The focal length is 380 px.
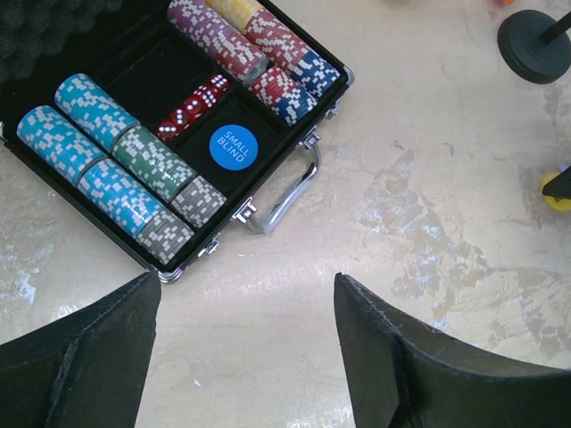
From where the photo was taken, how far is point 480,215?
463 mm

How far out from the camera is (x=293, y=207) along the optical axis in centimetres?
40.6

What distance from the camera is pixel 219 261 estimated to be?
0.37m

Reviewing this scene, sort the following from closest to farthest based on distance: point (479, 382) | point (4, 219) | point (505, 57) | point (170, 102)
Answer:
point (479, 382)
point (4, 219)
point (170, 102)
point (505, 57)

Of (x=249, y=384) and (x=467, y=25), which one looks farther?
(x=467, y=25)

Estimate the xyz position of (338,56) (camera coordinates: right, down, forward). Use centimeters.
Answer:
(6.4, -19.0, 46.8)

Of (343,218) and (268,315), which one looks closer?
(268,315)

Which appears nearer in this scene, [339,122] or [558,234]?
[339,122]

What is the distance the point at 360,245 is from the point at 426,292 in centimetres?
8.8

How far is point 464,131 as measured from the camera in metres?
0.49

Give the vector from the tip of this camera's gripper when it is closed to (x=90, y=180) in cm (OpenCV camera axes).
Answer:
(-15.0, -5.4, 16.8)

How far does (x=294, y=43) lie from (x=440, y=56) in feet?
0.73

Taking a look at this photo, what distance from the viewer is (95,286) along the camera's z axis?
0.34 metres

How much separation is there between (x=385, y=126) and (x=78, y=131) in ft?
1.08

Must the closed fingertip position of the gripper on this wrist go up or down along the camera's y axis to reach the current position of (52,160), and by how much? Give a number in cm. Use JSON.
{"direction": "up", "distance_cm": 7.2}

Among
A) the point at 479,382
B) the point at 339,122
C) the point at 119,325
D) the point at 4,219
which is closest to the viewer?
the point at 479,382

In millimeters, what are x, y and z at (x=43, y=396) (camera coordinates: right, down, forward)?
(-44, 33, 66)

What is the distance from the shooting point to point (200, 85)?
390 millimetres

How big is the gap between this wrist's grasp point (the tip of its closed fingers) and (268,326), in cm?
23.8

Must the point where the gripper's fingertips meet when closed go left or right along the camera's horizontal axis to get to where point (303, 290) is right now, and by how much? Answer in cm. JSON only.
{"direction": "right", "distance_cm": 3.3}

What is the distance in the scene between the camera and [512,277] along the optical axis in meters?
0.45

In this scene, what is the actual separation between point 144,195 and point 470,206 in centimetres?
36.8

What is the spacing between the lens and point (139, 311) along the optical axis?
0.12 m

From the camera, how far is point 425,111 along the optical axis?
1.576 feet

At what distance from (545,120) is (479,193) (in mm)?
162

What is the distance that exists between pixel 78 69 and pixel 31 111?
0.192ft

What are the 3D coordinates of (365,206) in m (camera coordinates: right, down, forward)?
(0.087, -0.008, 0.428)
